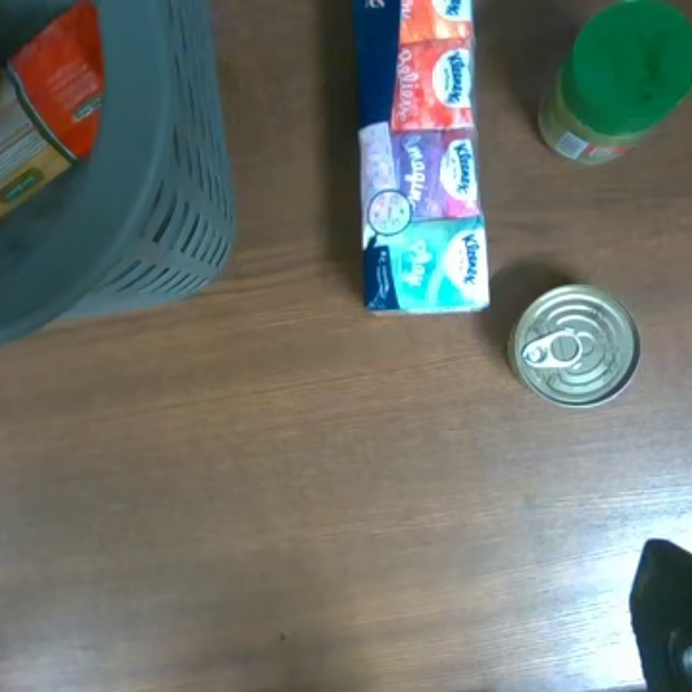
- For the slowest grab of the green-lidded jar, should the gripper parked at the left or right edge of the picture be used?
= left
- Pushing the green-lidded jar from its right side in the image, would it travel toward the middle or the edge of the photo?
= the middle
